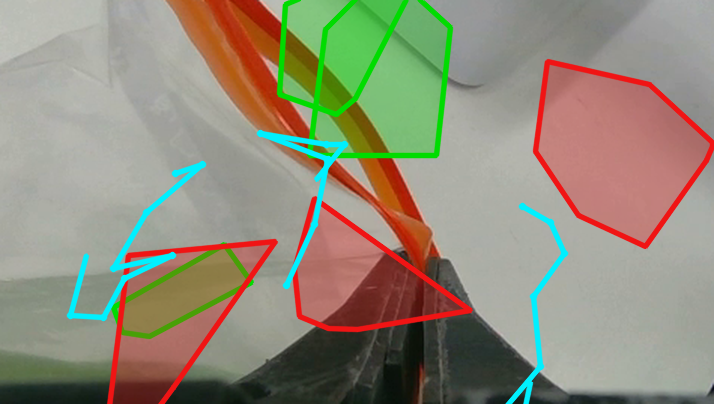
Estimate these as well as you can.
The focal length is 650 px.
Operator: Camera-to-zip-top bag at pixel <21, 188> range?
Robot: About 14.4 inches.
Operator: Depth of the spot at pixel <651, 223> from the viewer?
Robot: About 19.0 inches.
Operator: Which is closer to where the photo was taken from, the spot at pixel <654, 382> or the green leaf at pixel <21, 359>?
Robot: The green leaf at pixel <21, 359>.
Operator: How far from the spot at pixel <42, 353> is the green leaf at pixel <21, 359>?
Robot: About 0.3 inches.
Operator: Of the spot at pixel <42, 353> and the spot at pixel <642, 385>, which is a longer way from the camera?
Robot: The spot at pixel <642, 385>.
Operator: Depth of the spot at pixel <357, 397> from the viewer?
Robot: About 2.9 inches.
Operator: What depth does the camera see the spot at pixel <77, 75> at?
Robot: About 15.9 inches.
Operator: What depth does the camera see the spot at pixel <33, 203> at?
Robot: About 14.3 inches.
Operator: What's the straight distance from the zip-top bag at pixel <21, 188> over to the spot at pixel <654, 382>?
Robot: About 15.6 inches.
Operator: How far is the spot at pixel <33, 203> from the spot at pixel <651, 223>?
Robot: About 16.3 inches.
